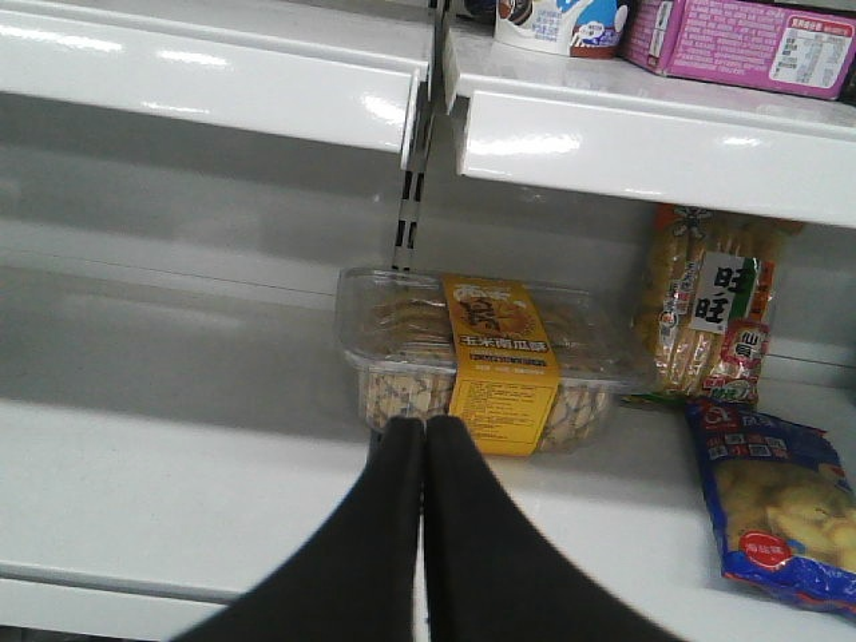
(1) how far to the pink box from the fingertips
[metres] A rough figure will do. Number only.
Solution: 0.28
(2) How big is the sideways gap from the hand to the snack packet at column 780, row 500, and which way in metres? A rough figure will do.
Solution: right 0.24
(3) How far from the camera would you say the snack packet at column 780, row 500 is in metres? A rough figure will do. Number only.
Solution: 0.46
